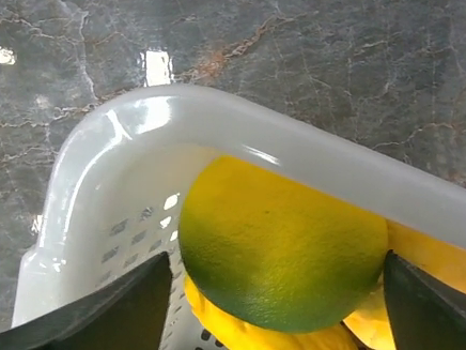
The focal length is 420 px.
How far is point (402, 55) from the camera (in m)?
0.179
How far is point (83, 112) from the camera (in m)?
0.210
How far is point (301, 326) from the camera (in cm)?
13.8
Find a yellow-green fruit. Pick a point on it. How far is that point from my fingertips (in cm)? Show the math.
Where the fingertips would meet: pixel (275, 266), depth ≈ 14.9 cm
Yellow-green fruit: pixel (284, 255), depth ≈ 12.8 cm
Forward = object depth - fingertip depth = 12.8 - 14.9 = -2.1 cm
Right of the fingertips ≈ 0.3 cm
Down from the fingertips ≈ -0.6 cm
Straight-line distance = √(forward² + right² + down²) = √((-2.1)² + 0.3² + (-0.6)²) = 2.2 cm
